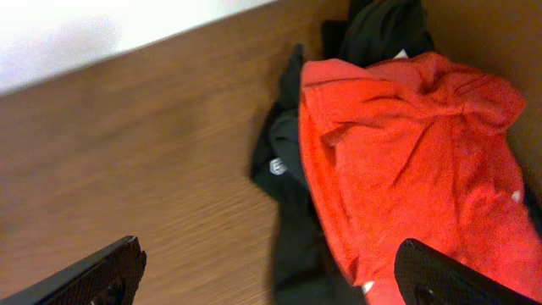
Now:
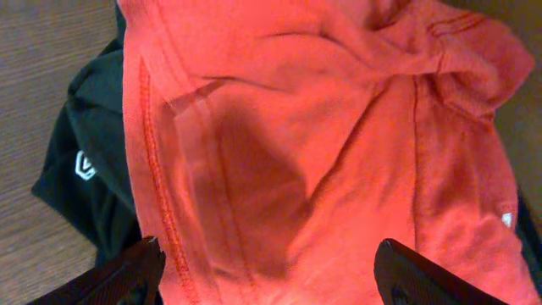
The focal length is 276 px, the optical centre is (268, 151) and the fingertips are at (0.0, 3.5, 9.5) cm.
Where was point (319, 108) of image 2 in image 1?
[396, 135]
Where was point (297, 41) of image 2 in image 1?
[383, 102]
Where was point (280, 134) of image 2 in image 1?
[377, 149]
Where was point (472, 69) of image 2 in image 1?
[483, 110]
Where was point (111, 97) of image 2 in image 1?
[293, 134]
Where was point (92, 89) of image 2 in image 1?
[283, 131]
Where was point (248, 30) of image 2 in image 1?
[359, 99]
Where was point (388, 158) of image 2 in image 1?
[436, 161]
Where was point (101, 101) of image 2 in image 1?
[287, 136]
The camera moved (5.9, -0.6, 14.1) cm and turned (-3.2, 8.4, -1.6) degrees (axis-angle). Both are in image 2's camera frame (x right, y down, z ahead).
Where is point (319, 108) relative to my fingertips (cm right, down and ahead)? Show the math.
Same point in image 1: (396, 135)
Lens distortion: small
Without the rotation = (396, 135) rotated by (3.2, -8.4, 1.6) degrees = (351, 124)
Shift in x = 351 - 319 = 32 px
Pixels from centre = 351 - 268 = 83 px
Depth = (focal length · move right - pixels from centre · move ahead) / shift = (276 · 5.9 - 83 · 14.1) / 32 = (1628.4 - 1170.3) / 32 = 458.1 / 32 = 14.3 cm
Right of the camera = (x - centre x) · depth / focal length = (319 - 268) · 14.3 / 276 = 2.6 cm
Down from the camera = (y - centre y) · depth / focal length = (108 - 151) · 14.3 / 276 = -2.2 cm
From the fingertips = (right, down, depth) - fingertips = (2.6, -2.2, 14.3) - (0.0, 3.5, 9.5) = (2.6, -5.7, 4.8) cm
Is that point where the fingertips would close? no
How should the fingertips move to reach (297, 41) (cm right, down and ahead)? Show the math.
Same point in image 1: (383, 102)
Lens distortion: small
Without the rotation = (383, 102) rotated by (3.2, -8.4, 1.6) degrees = (340, 91)
Shift in y = 91 - 41 = 50 px
Pixels from centre = 91 - 151 = -60 px
Depth = (focal length · move down - pixels from centre · move ahead) / shift = (276 · (-0.6) - (-60) · 14.1) / 50 = (-165.6 - (-846)) / 50 = 680.4 / 50 = 13.6 cm
Right of the camera = (x - centre x) · depth / focal length = (297 - 268) · 13.6 / 276 = 1.4 cm
Down from the camera = (y - centre y) · depth / focal length = (41 - 151) · 13.6 / 276 = -5.4 cm
From the fingertips = (right, down, depth) - fingertips = (1.4, -5.4, 13.6) - (0.0, 3.5, 9.5) = (1.4, -8.9, 4.1) cm
Is that point where the fingertips would close? no
